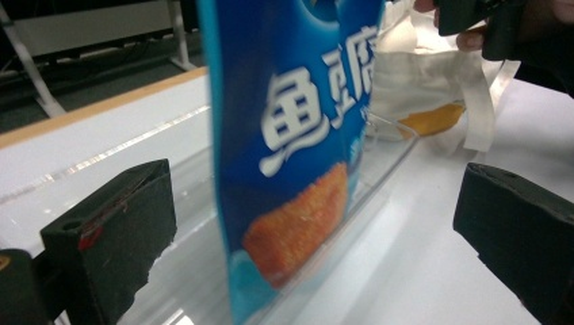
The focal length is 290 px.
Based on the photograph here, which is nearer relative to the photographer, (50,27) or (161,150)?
(161,150)

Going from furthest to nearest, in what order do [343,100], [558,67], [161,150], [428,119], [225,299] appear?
[428,119] → [161,150] → [558,67] → [225,299] → [343,100]

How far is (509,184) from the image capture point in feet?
0.24

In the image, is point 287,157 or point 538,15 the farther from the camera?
point 538,15

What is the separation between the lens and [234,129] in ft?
0.34

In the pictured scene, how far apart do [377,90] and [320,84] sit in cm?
20.4

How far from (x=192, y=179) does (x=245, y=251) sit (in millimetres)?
180

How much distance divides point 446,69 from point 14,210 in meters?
0.44

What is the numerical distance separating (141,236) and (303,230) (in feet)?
0.34

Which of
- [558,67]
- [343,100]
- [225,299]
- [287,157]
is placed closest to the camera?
[287,157]

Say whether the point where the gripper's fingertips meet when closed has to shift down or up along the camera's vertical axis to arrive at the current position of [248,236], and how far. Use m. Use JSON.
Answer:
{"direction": "down", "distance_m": 0.026}

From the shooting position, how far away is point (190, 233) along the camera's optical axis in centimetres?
25.0

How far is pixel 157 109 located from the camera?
1.277ft

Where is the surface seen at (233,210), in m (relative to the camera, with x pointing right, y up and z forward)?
(-0.022, -0.019, 0.119)

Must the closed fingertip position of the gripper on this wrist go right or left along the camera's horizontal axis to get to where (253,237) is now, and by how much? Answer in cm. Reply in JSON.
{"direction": "left", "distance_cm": 2.5}

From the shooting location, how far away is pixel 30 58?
1.29 meters

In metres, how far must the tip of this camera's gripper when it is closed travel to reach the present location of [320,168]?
0.04

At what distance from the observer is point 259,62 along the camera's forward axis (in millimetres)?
101

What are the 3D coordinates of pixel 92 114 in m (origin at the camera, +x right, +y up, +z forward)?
(-0.264, 0.066, 0.396)

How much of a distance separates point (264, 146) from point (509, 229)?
0.08 m

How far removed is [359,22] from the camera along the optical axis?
15.3 centimetres

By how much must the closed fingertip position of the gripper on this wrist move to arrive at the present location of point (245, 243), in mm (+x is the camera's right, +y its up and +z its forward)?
(-28, -29, 20)

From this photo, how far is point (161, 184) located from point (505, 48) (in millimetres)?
289

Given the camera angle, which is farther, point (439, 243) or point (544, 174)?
point (544, 174)

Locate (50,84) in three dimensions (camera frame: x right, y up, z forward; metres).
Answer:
(-1.285, 0.425, 1.584)

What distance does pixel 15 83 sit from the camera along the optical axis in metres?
1.58

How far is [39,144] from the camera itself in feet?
1.06
